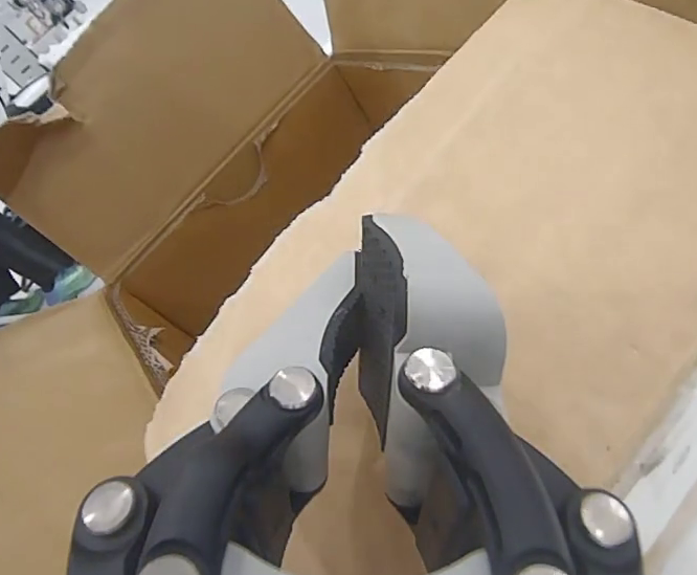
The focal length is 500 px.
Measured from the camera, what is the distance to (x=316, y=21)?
2.557 metres

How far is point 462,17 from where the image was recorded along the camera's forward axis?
0.256 m

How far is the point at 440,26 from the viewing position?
0.270 metres

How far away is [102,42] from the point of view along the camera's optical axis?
0.312m

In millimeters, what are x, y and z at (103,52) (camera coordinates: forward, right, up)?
(313, -160, 149)

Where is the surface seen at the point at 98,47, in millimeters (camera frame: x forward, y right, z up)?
(311, -162, 151)

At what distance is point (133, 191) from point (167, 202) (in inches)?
0.89

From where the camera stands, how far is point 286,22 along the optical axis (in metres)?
0.355

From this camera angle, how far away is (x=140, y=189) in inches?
13.14

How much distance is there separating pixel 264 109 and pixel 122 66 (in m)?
0.095

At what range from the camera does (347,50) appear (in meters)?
0.352

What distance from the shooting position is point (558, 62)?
0.177 m

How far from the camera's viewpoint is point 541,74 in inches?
6.90

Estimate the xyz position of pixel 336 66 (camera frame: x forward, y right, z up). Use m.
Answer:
(0.367, -0.013, 0.163)
